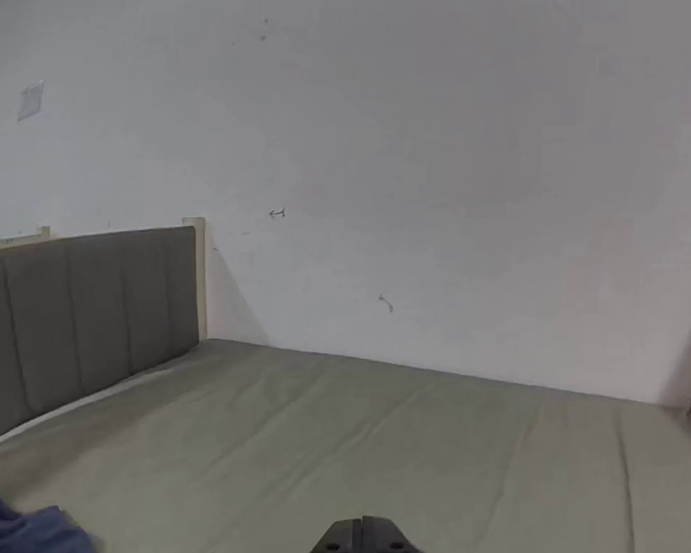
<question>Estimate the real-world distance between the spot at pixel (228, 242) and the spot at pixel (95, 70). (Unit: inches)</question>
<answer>Estimated: 39.4 inches.</answer>
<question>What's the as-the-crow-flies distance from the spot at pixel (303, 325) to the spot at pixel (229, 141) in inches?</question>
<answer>Roughly 24.0 inches.</answer>
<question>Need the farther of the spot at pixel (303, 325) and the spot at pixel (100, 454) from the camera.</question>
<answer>The more distant is the spot at pixel (303, 325).</answer>
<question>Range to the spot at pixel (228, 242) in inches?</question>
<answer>Around 48.5 inches.</answer>
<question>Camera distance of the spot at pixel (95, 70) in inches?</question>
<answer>The spot at pixel (95, 70) sits about 53.0 inches away.</answer>
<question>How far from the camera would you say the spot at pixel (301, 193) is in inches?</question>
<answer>I'd say 44.9 inches.</answer>
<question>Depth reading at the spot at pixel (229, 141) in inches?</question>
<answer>Depth: 46.9 inches.</answer>
